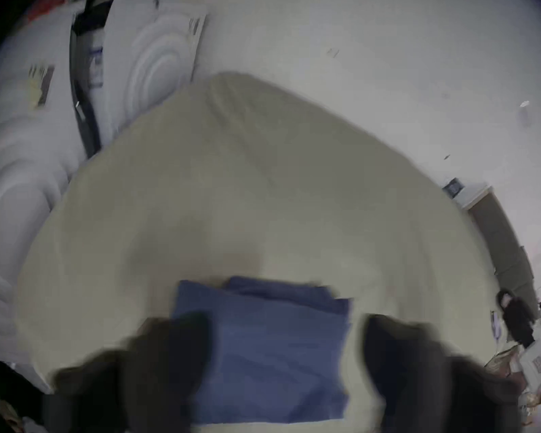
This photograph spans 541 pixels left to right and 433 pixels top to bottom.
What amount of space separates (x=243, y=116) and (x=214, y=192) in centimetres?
32.2

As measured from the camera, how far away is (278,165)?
1.391 feet

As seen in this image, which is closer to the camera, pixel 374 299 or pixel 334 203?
pixel 374 299

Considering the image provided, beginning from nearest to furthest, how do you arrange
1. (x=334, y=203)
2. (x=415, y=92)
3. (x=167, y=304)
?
(x=167, y=304)
(x=334, y=203)
(x=415, y=92)

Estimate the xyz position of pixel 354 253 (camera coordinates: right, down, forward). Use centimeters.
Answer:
(16.5, 7.1, 34.7)

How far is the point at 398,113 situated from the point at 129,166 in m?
1.17

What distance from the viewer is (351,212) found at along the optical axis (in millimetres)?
415

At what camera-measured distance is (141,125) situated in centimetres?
38.0

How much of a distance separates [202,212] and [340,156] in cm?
46.7

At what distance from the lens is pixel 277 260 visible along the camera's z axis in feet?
0.95

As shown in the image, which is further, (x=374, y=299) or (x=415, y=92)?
(x=415, y=92)

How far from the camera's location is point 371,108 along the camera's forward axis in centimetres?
82.4

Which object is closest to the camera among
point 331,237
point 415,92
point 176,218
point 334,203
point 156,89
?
point 176,218

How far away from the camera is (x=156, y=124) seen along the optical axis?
394 mm

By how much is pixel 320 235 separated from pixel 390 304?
202 millimetres

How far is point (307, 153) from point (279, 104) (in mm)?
329

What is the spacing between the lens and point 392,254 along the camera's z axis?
1.256ft

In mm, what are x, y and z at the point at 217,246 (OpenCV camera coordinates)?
(-78, 43, 275)

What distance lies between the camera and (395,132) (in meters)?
0.88

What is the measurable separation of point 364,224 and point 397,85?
858 mm

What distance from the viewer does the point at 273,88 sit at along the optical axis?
83.2 cm

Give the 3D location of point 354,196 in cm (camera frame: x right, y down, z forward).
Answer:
(21.2, -5.4, 45.9)

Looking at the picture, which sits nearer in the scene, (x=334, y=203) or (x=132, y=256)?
(x=132, y=256)
